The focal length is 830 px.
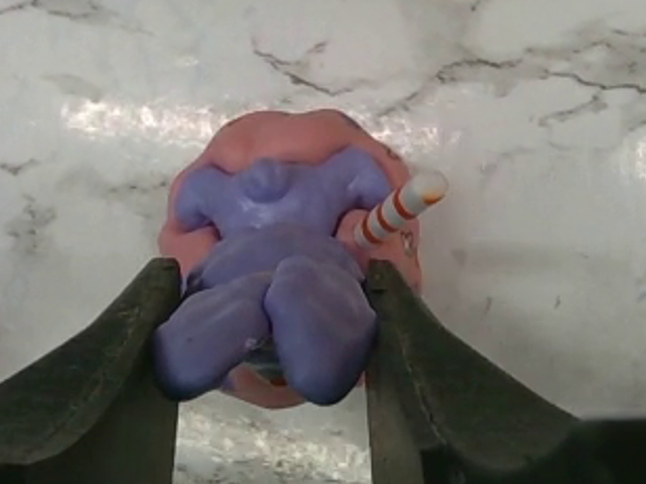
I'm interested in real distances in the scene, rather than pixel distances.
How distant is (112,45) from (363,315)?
0.447 ft

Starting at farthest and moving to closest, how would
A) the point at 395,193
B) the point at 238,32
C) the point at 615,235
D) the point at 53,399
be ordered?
the point at 238,32
the point at 615,235
the point at 395,193
the point at 53,399

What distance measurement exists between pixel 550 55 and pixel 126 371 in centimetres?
13.9

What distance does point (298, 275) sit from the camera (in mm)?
131

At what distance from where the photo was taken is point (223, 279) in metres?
0.143

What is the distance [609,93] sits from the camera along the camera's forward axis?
19.2 centimetres

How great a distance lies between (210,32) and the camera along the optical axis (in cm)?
21.9

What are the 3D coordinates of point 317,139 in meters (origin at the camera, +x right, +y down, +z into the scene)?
(-0.001, -0.022, 0.171)

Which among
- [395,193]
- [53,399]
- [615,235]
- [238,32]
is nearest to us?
[53,399]

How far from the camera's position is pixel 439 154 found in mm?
202

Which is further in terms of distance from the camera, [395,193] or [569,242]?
[569,242]

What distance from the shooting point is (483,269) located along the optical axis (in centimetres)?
19.9

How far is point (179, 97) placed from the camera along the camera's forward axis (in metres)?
0.221

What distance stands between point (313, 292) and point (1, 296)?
140 millimetres

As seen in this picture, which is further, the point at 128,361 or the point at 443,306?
the point at 443,306

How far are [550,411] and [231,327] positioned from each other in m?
0.053

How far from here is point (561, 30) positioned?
0.639ft

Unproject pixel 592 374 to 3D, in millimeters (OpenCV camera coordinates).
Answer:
(62, 30, 192)

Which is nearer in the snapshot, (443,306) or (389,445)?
(389,445)

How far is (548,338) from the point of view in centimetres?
19.5

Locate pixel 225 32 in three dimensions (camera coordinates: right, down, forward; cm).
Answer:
(-2.6, -5.6, 21.8)

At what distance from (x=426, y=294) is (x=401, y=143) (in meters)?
0.038

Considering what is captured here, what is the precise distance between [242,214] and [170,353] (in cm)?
5.1
